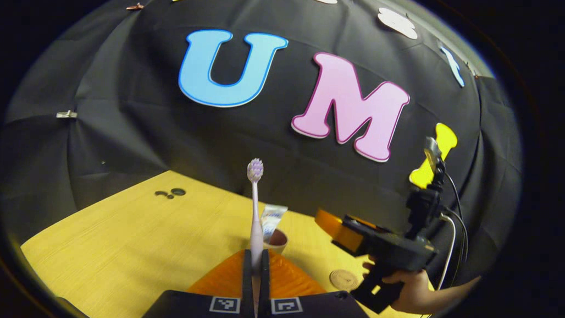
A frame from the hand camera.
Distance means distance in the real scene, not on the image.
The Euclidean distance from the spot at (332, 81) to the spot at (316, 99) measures 82 mm.
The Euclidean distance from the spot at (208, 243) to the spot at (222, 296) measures 334 mm.
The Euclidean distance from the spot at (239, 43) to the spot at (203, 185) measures 578 mm.
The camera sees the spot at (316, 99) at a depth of 481 mm.
